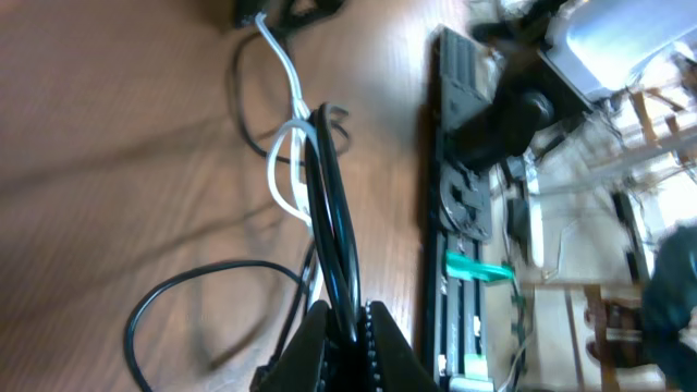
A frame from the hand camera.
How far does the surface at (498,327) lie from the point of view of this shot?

148.9 centimeters.

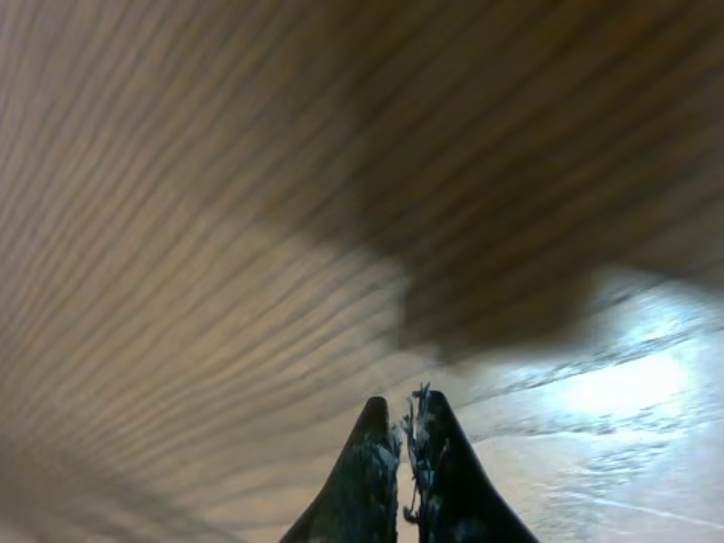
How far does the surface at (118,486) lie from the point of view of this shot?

19.9 centimeters.

